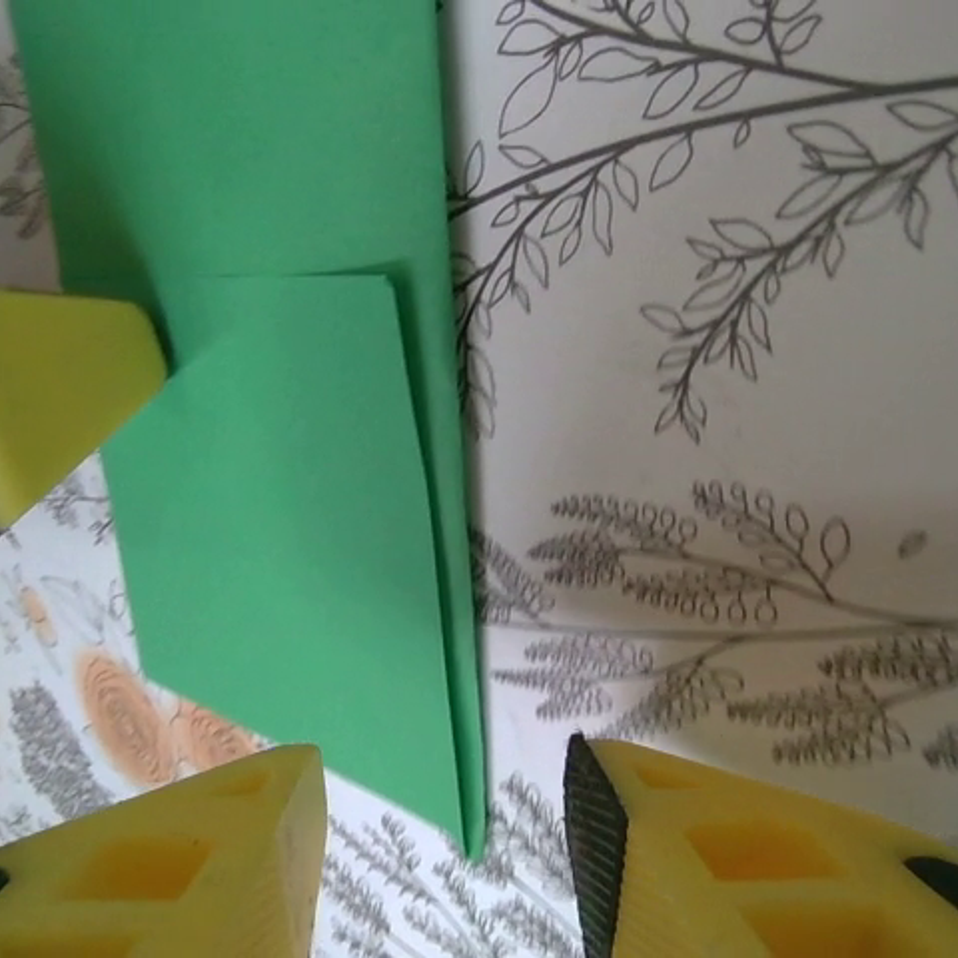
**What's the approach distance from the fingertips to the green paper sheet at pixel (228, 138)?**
5.2 centimetres

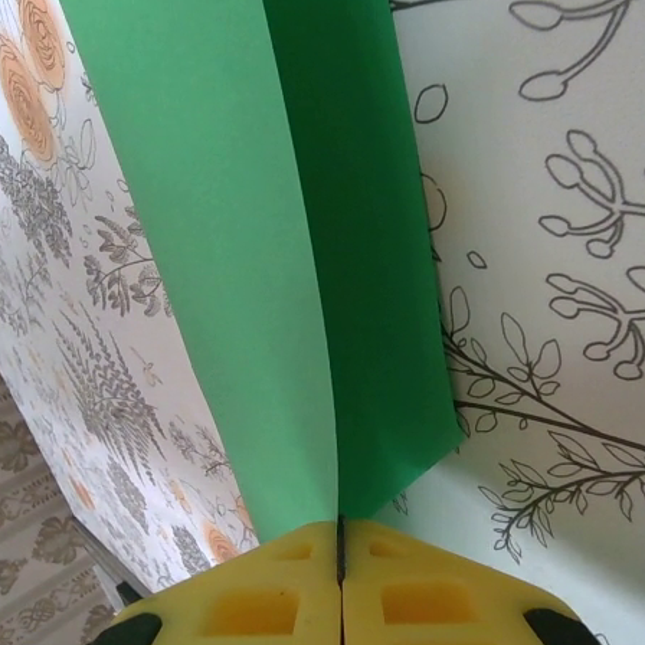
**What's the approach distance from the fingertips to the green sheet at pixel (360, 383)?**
0.6 centimetres

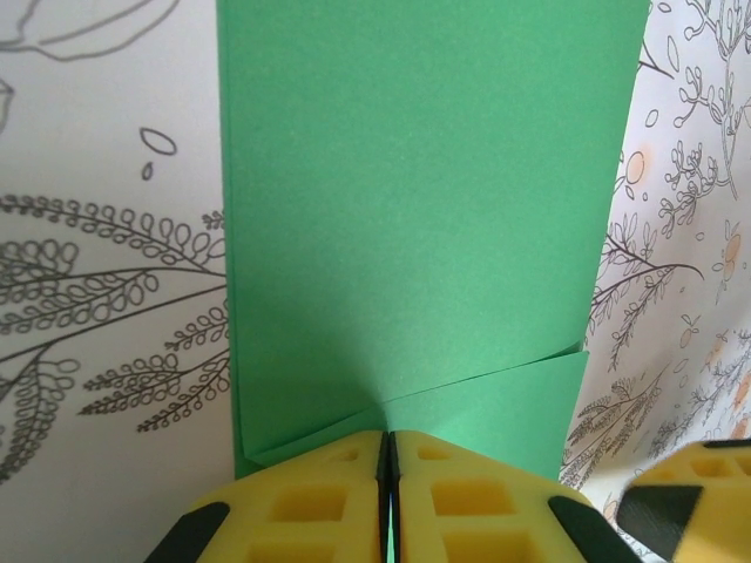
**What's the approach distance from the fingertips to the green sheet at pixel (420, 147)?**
1.4 centimetres

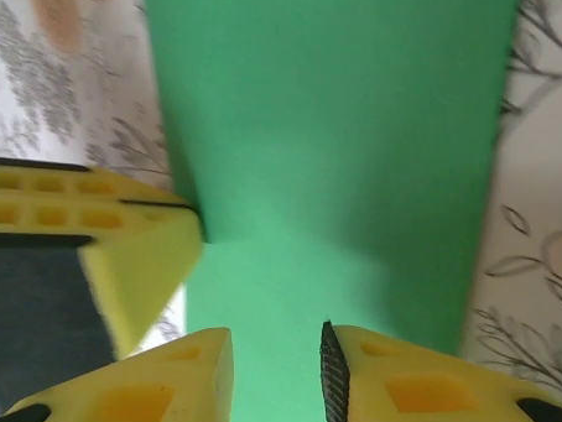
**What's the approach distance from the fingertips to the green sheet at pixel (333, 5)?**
1.8 centimetres

